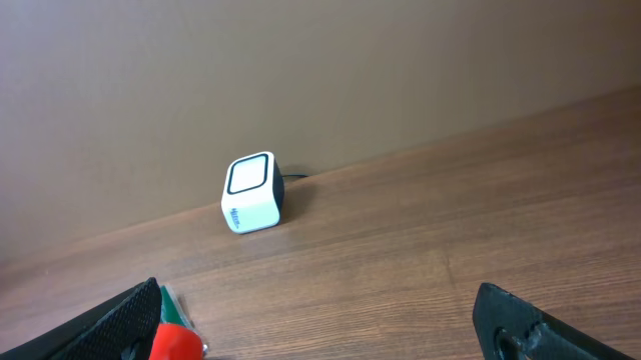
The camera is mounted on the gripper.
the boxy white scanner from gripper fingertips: 44 cm
